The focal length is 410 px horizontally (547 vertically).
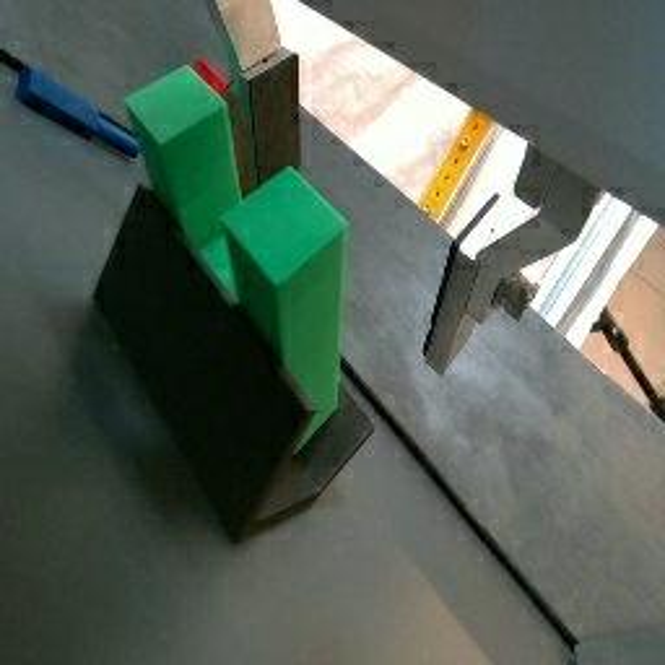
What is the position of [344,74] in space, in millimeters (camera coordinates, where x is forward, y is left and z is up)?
(608, -29, 295)

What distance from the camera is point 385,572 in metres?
0.20

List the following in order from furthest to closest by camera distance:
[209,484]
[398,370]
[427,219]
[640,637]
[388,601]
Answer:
[427,219] → [398,370] → [640,637] → [388,601] → [209,484]

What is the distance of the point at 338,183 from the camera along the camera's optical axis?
1.671 feet

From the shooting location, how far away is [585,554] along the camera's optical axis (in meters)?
0.32

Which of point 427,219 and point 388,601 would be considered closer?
point 388,601

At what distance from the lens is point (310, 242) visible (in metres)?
0.13

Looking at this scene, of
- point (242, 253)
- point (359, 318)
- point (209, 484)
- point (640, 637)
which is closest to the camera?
point (242, 253)

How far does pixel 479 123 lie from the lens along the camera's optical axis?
20.47 inches

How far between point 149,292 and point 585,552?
34.9 centimetres

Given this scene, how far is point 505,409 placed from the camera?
0.38m

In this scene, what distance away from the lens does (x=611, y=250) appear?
45.4 centimetres

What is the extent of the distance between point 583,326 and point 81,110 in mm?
543

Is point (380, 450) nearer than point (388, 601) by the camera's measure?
No

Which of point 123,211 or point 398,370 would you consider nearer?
point 123,211

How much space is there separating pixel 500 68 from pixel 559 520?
345 mm

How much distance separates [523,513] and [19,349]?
13.70 inches

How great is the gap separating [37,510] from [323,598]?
0.10m

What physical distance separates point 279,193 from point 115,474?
0.09 metres

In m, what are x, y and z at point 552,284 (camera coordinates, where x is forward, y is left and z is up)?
(0.482, -0.271, 0.046)

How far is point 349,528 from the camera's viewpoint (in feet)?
0.68

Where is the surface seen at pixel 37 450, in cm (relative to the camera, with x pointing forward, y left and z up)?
(12.2, 8.7, -2.6)

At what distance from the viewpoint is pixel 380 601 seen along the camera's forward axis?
7.17 inches
